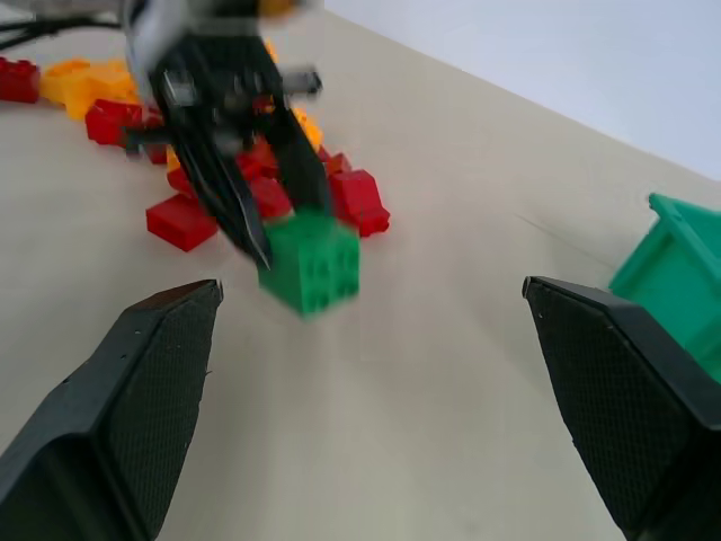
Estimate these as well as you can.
the green block at (313,262) depth value:
18.8 centimeters
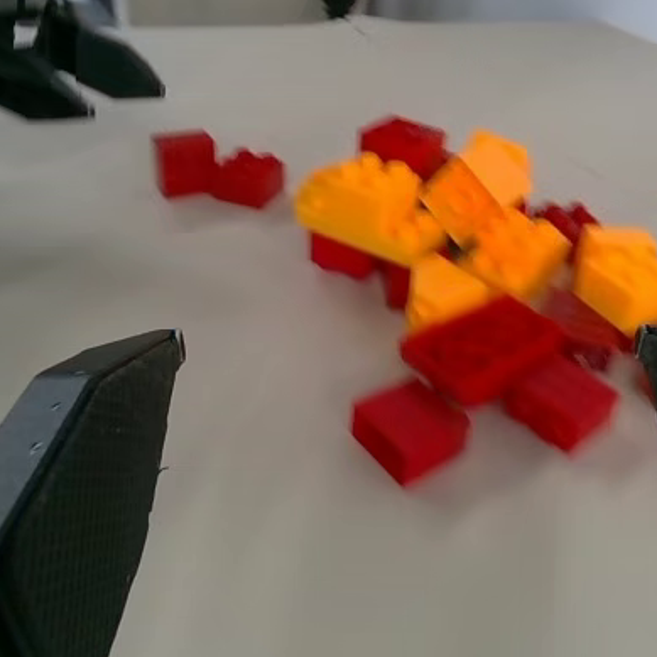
the bricks at (494,271) depth value:
29.5 centimeters
